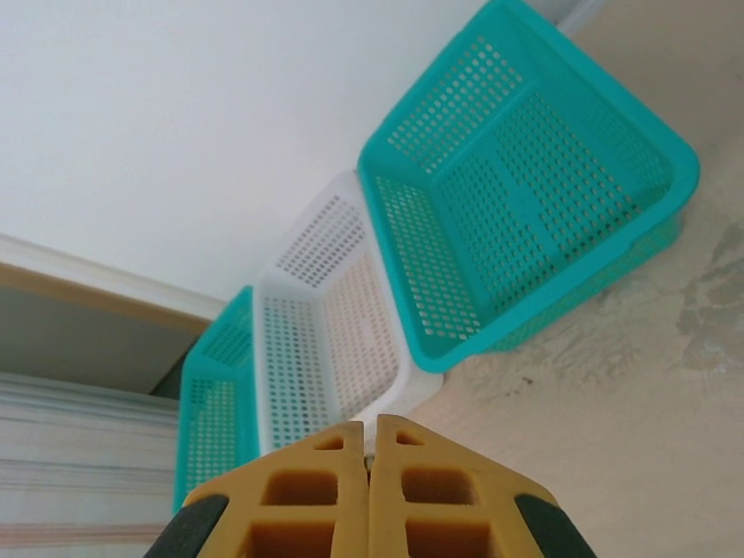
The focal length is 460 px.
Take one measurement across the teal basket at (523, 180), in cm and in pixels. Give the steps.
Actual size: about 26.6 cm
Edges: (401, 319), (616, 81)
Size in the image = sqrt((616 - 401)^2 + (319 - 81)^2) = 321 px
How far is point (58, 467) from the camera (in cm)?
83.9
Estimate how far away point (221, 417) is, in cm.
83.4
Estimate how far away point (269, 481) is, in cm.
6.9
